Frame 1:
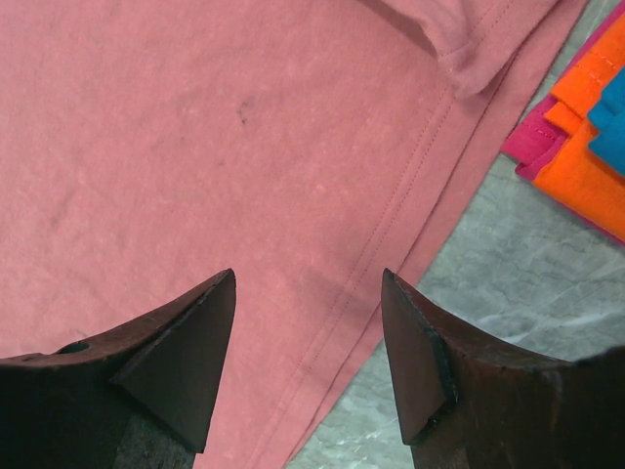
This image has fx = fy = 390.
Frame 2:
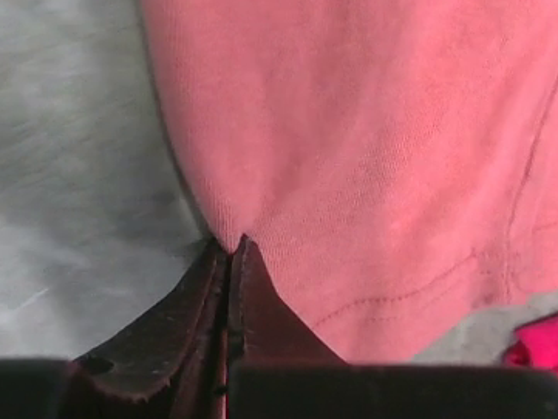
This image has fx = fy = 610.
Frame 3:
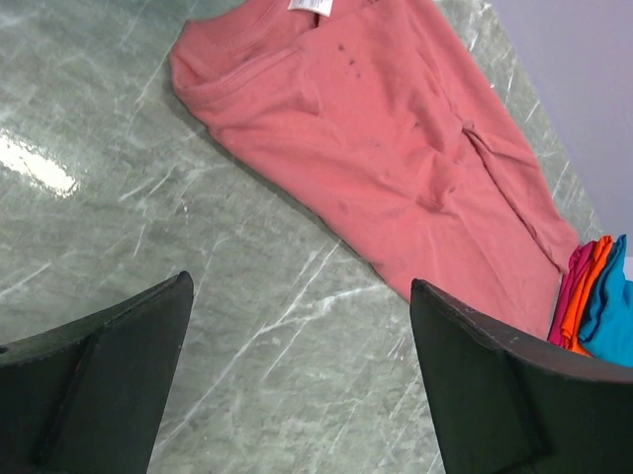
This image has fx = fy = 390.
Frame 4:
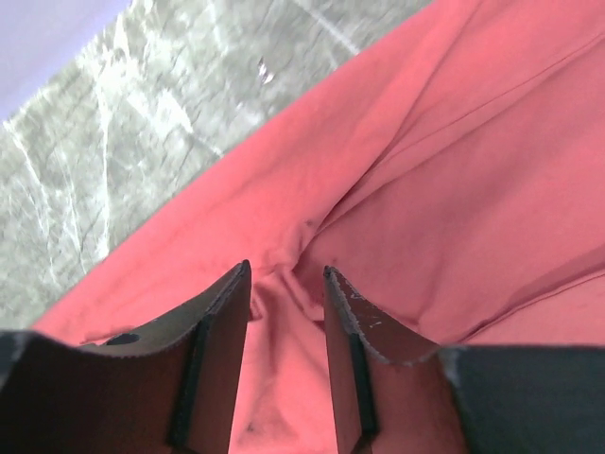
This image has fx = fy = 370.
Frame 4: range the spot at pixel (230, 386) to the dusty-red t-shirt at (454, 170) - 17 centimetres
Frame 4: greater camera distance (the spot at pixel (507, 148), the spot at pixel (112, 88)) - The spot at pixel (112, 88)
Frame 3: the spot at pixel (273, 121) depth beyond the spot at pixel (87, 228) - 6 centimetres
